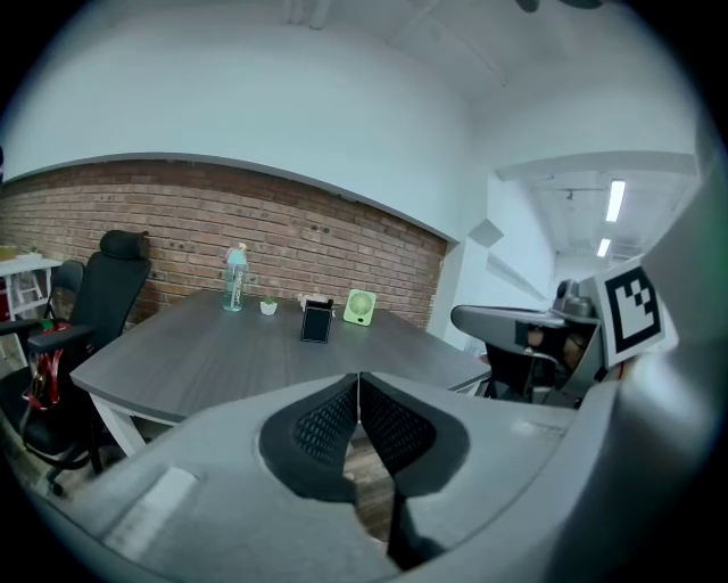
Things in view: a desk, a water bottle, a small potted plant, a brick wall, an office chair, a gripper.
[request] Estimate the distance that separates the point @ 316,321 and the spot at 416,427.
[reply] roughly 51.5 cm
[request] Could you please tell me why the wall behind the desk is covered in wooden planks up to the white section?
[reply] The lower part of that wall is actually brick, not wooden planks.
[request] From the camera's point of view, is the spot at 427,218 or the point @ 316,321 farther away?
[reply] the spot at 427,218
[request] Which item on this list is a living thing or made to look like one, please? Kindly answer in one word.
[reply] Plant
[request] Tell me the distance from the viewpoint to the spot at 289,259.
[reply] roughly 94.1 cm
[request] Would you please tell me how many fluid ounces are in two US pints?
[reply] Two US pints equal 32 US fluid ounces.
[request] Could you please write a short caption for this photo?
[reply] Gripper facing an office desk
